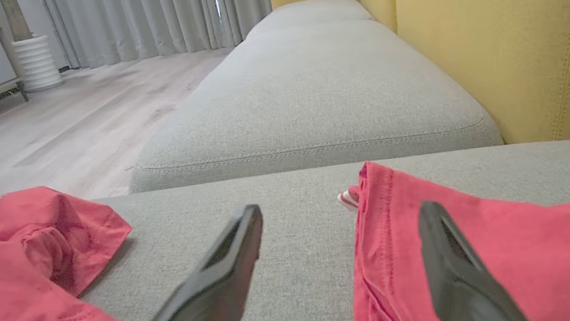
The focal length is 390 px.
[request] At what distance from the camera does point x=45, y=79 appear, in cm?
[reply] ~307.8 centimetres
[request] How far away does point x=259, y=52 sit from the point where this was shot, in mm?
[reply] ~1052 millimetres
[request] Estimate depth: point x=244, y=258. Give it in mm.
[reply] ~93 millimetres
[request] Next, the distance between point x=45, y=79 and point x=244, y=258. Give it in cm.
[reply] ~350.1 centimetres
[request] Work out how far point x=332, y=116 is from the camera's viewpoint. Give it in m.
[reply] ~0.564 metres
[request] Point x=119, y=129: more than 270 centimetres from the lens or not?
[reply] No
